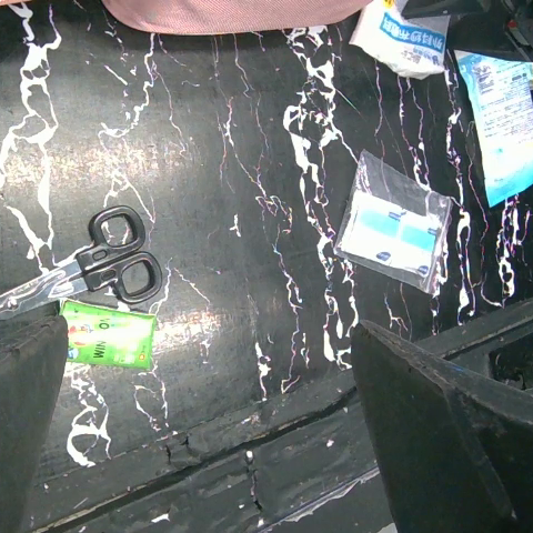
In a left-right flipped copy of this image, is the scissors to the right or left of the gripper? right
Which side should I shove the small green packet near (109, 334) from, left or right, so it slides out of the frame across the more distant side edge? left
